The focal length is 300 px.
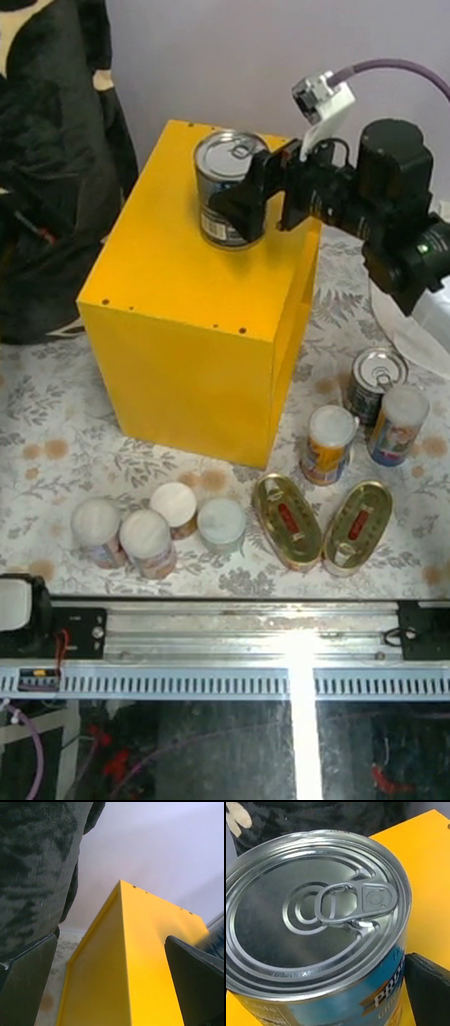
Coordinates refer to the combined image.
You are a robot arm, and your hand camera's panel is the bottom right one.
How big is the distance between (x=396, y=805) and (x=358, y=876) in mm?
337

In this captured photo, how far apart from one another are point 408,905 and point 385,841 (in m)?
0.211

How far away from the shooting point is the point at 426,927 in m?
0.230

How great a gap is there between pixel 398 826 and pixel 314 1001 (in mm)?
260

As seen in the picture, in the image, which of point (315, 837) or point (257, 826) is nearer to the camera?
point (315, 837)

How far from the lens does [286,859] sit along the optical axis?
5.00 inches

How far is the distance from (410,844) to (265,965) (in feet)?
0.755

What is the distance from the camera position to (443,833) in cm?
29.5

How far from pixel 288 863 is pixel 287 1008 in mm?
61

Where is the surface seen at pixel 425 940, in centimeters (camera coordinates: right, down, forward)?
(6.3, 2.0, 22.2)

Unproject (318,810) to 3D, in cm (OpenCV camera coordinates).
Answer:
(-2.6, -13.2, 38.5)

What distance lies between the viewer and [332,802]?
1.254 ft

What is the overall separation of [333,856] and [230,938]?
0.052 m

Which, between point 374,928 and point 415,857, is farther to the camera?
point 415,857

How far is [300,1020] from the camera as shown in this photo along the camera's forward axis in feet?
0.331

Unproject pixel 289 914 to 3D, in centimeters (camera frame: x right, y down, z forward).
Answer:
(-1.8, 0.0, 11.1)

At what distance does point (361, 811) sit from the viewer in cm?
40.3

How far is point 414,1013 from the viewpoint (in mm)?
137

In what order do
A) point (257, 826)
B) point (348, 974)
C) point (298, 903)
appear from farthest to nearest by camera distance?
point (257, 826), point (298, 903), point (348, 974)

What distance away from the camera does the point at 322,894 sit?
111 millimetres

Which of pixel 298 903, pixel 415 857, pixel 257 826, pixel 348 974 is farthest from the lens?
pixel 257 826

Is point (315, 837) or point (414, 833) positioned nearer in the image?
point (315, 837)

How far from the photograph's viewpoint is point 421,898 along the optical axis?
248 mm
